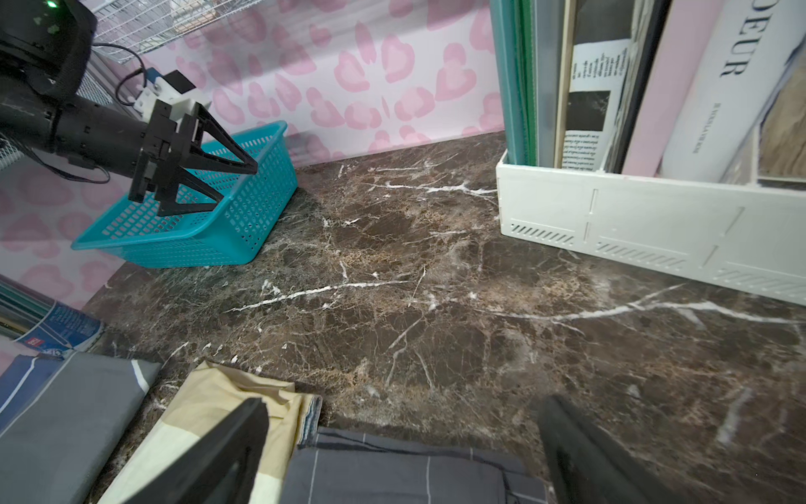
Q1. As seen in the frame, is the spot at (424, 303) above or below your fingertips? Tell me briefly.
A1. In the frame, the spot at (424, 303) is above the fingertips.

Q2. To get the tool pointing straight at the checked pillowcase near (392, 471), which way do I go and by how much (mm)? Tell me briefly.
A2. 7 mm to the left and 159 mm down, roughly.

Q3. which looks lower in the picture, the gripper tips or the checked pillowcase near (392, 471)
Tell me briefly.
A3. The checked pillowcase near (392, 471) is lower in the picture.

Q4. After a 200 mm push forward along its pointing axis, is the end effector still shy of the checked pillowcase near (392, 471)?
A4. No

